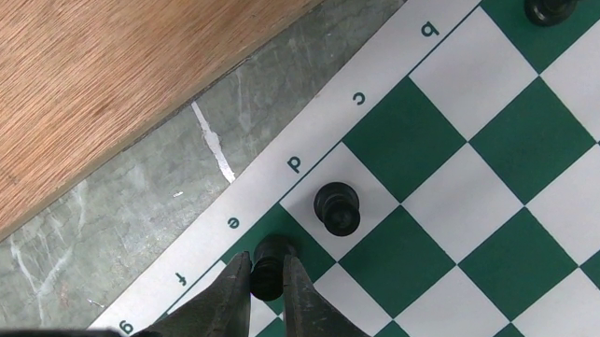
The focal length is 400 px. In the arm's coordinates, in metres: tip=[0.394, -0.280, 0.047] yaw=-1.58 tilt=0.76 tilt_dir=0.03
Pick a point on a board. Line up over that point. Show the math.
Board: pixel (495, 123)
Where the gripper would land: (269, 264)
Offset right in the picture ≈ 0.090 m
Offset up in the picture ≈ 0.054 m
Picture right, in the arm's axes = (cos(yaw), sin(yaw)) = (cos(-1.58), sin(-1.58)) = (-0.009, -1.000)
Picture up, in the arm's axes = (-sin(yaw), cos(yaw)) = (1.000, -0.009)
Move = offset right * picture right + offset up * picture up = 0.090 * (-0.009, -1.000) + 0.054 * (1.000, -0.009) = (0.053, -0.090) m
Target = tip + move = (0.394, -0.280) + (0.053, -0.090) = (0.447, -0.370) m
Length of the move = sqrt(0.053^2 + (-0.090)^2) = 0.104 m
Already lined up (within 0.02 m)? 0.104 >= 0.02, so no
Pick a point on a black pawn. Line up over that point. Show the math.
Black pawn: pixel (335, 198)
Where the gripper would land: (269, 264)
Offset right in the picture ≈ 0.024 m
Offset up in the picture ≈ 0.024 m
Picture right, in the arm's axes = (cos(yaw), sin(yaw)) = (cos(-1.58), sin(-1.58)) = (-0.009, -1.000)
Picture up, in the arm's axes = (-sin(yaw), cos(yaw)) = (1.000, -0.009)
Move = offset right * picture right + offset up * picture up = 0.024 * (-0.009, -1.000) + 0.024 * (1.000, -0.009) = (0.024, -0.024) m
Target = tip + move = (0.394, -0.280) + (0.024, -0.024) = (0.418, -0.304) m
Length of the move = sqrt(0.024^2 + (-0.024)^2) = 0.034 m
Already lined up (within 0.02 m)? 0.034 >= 0.02, so no
